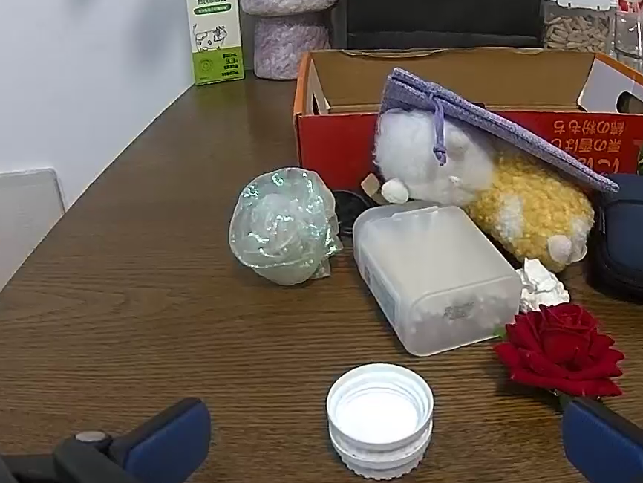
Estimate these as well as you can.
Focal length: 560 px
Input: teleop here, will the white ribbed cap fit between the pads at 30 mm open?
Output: No.
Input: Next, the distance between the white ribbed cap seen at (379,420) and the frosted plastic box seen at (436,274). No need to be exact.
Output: Best guess: 85 mm.
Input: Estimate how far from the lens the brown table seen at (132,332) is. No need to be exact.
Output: Roughly 292 mm.
